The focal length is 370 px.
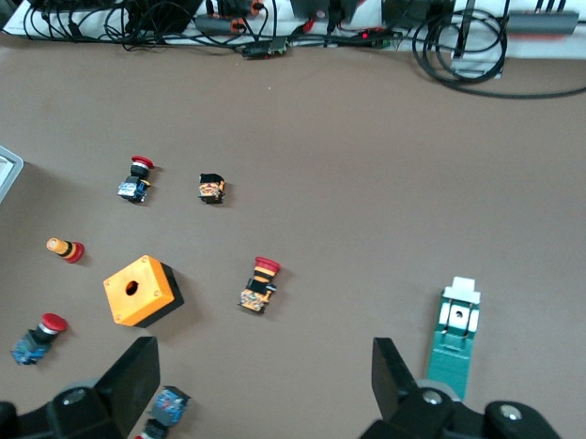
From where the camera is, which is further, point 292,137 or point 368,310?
point 292,137

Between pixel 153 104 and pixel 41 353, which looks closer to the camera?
pixel 41 353

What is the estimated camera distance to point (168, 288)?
532mm

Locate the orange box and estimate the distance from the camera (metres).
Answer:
(139, 289), 0.512 metres

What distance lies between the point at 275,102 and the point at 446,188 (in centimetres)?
33.5

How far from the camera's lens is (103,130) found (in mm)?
754

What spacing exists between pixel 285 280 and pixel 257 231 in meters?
0.093

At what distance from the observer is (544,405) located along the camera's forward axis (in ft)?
1.304

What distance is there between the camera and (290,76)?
2.233 ft

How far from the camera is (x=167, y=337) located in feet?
1.776

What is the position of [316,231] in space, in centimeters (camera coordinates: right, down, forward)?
(3.6, 1.8, 54.8)

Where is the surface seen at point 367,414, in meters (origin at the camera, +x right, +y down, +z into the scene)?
(0.091, 0.238, 0.437)

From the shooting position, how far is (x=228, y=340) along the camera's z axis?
516 millimetres

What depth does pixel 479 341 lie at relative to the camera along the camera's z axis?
1.434 ft

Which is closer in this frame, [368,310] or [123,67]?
[368,310]

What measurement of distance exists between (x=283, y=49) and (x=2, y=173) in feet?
2.045

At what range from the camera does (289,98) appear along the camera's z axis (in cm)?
66.1

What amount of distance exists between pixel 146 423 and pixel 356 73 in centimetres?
64.3
